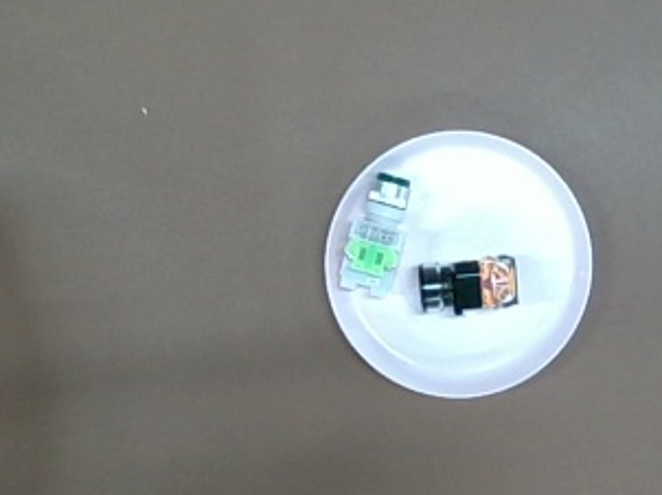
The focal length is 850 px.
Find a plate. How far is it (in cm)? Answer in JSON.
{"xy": [483, 200], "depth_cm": 59.3}
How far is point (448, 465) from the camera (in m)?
0.622
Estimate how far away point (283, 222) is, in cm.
60.2
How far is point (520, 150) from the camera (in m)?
0.577
